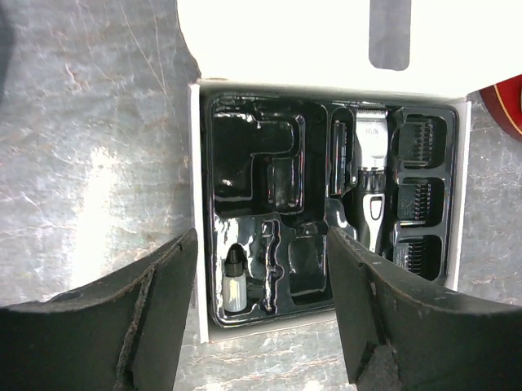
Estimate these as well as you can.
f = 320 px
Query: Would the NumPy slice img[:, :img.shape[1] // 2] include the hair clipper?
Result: No
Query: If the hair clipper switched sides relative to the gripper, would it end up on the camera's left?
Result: Yes
